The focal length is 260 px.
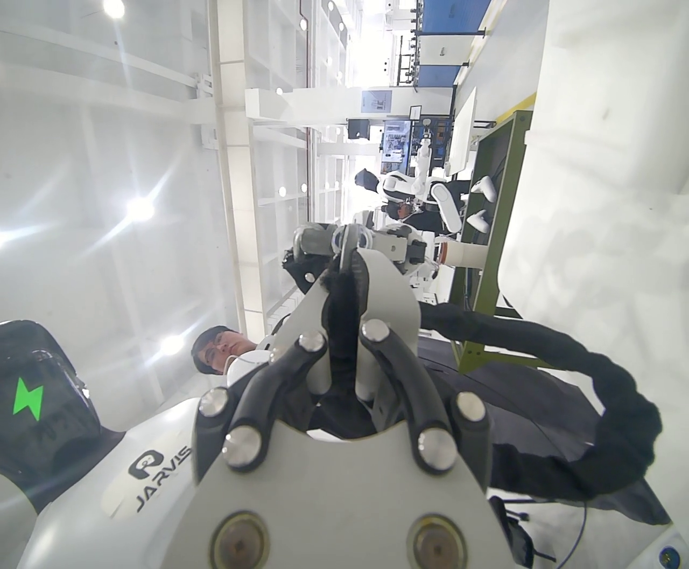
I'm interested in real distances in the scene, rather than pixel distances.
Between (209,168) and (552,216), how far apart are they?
16.450 feet

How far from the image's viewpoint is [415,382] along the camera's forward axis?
0.075 metres

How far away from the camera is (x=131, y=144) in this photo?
311.1 cm

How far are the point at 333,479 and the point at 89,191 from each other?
158.75 inches

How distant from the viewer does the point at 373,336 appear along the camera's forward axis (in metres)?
0.089

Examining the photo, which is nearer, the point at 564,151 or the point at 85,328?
the point at 564,151

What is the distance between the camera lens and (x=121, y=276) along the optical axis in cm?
319.5

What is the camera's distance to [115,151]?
9.621 feet

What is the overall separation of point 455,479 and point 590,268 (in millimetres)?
370

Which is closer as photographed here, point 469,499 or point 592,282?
point 469,499

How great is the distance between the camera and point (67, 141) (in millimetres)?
2464

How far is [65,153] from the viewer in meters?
2.470

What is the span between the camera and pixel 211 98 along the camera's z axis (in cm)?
393.6

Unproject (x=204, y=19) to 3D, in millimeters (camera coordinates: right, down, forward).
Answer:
(-2140, -3971, 3695)

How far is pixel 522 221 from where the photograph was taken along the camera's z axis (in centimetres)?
49.1

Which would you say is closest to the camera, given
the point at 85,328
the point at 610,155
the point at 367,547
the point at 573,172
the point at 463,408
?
the point at 367,547

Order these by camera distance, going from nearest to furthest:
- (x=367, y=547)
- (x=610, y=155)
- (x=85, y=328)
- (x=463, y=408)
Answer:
1. (x=367, y=547)
2. (x=463, y=408)
3. (x=610, y=155)
4. (x=85, y=328)

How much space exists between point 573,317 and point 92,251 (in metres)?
4.098

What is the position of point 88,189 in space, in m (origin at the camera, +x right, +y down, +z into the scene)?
(-2.854, -0.960, 2.726)

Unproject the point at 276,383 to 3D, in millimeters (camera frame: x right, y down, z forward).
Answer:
(-19, 32, 76)

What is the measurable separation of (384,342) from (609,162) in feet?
1.196

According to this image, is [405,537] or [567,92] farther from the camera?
[567,92]

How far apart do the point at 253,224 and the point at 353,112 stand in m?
3.114
